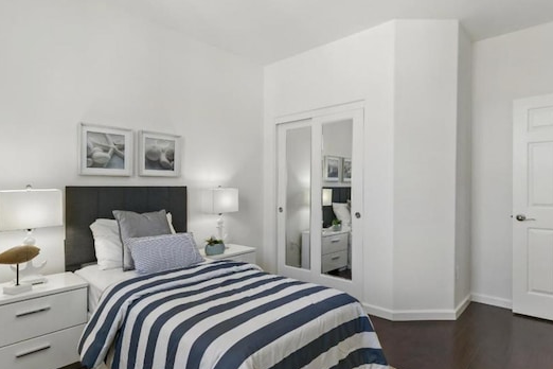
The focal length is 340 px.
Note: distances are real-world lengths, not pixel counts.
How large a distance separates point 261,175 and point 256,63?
1418mm

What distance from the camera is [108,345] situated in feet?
5.76

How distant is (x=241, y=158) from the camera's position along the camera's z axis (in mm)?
4106

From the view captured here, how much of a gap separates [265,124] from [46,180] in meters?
2.60

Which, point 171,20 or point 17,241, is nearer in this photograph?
point 17,241

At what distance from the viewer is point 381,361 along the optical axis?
5.97ft

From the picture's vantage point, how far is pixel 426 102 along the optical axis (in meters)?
3.27

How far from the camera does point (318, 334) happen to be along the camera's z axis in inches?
61.6

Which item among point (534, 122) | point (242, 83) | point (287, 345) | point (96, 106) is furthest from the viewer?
point (242, 83)

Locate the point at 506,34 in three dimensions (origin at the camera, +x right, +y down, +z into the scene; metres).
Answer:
(2.36, -1.53, 3.61)

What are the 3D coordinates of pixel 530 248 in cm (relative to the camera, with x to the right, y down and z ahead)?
(248, 63, 334)

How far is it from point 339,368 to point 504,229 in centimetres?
288

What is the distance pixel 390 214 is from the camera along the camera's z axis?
3275 millimetres

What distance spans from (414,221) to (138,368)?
2.66 metres

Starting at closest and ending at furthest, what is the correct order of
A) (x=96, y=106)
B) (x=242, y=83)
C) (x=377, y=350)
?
(x=377, y=350)
(x=96, y=106)
(x=242, y=83)

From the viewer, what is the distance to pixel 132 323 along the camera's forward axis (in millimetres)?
1672

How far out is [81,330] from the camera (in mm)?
2223

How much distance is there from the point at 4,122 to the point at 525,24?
4.61 meters

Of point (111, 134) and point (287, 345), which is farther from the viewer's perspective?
point (111, 134)

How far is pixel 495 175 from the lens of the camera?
12.0 feet

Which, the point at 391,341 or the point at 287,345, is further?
the point at 391,341

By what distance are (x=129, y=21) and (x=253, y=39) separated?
1.25 meters

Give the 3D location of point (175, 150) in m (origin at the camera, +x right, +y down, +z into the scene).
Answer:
(-1.02, -0.34, 3.38)
